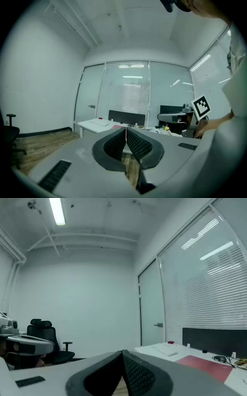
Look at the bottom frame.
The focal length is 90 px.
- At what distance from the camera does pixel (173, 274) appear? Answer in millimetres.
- 1239 millimetres.
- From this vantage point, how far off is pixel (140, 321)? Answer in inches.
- 86.4 inches.
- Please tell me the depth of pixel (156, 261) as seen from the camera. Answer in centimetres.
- 162.2 centimetres.
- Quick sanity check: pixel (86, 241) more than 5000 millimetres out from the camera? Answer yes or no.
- No.
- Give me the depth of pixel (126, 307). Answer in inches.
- 91.4 inches.
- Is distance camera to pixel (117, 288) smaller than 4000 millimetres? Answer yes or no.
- Yes.
